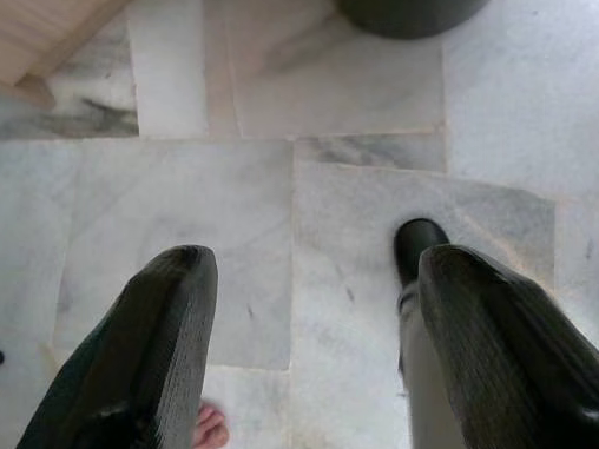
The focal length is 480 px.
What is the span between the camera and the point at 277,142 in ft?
2.224

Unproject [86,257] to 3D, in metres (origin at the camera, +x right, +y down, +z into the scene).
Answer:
(-0.346, 0.053, 0.759)

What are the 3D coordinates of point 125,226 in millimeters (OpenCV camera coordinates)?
(-273, 3, 736)

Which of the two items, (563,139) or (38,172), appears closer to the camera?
(563,139)

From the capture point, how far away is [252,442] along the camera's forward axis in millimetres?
678

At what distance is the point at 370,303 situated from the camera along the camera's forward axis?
645 millimetres

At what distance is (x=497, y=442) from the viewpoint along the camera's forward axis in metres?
0.069

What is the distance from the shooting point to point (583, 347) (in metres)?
0.065

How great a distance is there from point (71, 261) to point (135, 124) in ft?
0.823

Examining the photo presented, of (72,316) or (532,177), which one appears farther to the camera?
(72,316)

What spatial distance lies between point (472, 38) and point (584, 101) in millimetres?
161

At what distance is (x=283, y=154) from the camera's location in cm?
67.5

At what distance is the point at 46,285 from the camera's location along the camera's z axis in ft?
2.574

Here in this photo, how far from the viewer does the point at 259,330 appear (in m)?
0.678

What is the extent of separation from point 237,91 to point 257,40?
7.8 cm

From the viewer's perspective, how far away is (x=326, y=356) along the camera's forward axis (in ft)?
2.151

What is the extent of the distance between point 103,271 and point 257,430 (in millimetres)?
344

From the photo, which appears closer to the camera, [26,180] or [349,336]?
[349,336]

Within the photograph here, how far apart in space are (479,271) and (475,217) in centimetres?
57.6

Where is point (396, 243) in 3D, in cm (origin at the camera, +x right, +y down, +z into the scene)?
(12.8, 2.5, 63.5)

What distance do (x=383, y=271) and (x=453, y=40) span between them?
0.320 metres
